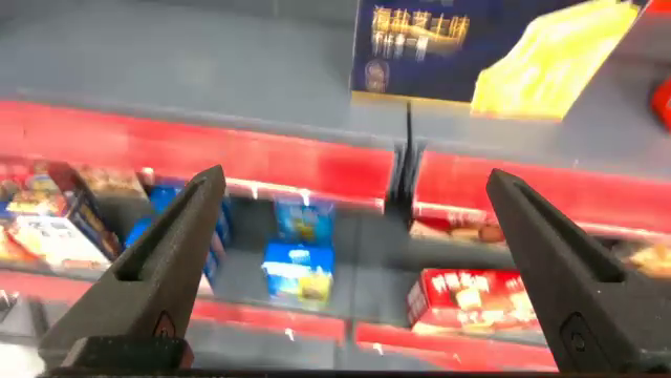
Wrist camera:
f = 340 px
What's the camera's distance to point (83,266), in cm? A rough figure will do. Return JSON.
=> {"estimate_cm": 57}
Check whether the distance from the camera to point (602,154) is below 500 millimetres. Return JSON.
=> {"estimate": true}
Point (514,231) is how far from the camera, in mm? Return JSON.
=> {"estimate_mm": 106}
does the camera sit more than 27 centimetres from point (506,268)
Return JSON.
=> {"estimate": true}
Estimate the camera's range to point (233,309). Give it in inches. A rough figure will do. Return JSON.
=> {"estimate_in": 23}
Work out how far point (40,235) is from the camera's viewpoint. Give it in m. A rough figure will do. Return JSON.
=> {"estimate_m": 0.51}
